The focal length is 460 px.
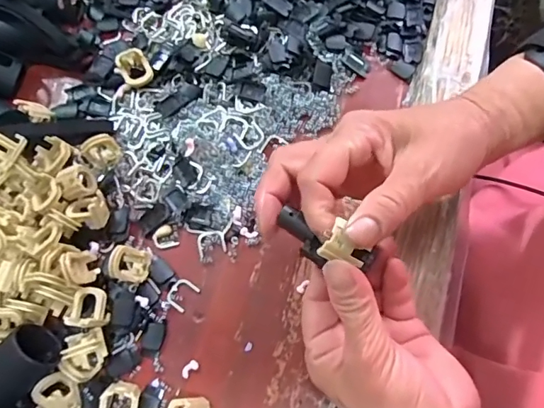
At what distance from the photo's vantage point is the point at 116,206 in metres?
0.334

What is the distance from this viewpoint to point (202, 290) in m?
0.311

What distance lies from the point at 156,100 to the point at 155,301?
0.149m

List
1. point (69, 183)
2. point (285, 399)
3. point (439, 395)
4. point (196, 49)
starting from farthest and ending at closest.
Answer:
point (196, 49)
point (69, 183)
point (285, 399)
point (439, 395)

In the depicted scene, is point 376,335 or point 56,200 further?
point 56,200

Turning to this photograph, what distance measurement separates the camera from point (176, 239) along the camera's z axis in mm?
324

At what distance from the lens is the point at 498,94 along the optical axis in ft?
0.776

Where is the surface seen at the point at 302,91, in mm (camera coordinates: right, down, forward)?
(23, -84, 345)

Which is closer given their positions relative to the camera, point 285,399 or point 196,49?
point 285,399

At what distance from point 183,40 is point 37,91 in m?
0.123

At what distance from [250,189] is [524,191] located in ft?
0.766

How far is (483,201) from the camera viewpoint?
394 millimetres

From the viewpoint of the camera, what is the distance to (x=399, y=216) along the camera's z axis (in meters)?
0.207

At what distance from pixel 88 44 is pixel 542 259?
37.6 centimetres

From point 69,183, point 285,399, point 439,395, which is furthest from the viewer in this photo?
point 69,183

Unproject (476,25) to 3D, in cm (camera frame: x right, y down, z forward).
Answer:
(15.4, -13.4, 33.9)

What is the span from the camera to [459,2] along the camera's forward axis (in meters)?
0.347

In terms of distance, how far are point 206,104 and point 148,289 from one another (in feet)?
0.459

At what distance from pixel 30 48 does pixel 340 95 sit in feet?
0.778

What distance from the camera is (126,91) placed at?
0.355 meters

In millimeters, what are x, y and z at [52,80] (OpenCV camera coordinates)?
(-172, -97, 377)

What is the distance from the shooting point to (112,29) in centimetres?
38.3

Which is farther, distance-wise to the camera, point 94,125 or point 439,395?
point 94,125
